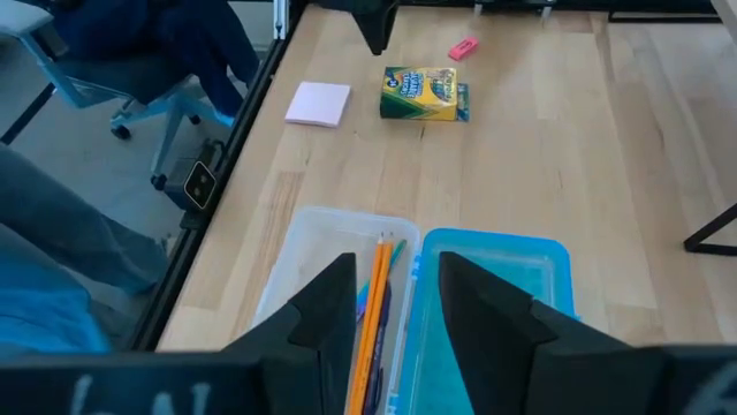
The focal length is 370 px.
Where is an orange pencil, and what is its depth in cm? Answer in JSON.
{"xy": [374, 300], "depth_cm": 35.5}
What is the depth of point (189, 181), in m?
0.395
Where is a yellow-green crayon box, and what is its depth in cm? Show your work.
Position in the image: (420, 88)
Edges: (383, 91), (456, 94)
Span in the image = √((456 − 383)² + (94 − 91)²) = 73 px
Actual span ≈ 9.7 cm
Distance = focal length × actual span ÷ span in the image = 370 × 9.7 ÷ 73 = 49.2 cm
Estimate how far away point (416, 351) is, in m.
0.336
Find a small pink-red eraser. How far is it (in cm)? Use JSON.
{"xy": [464, 47], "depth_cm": 56.5}
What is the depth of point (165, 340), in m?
0.365
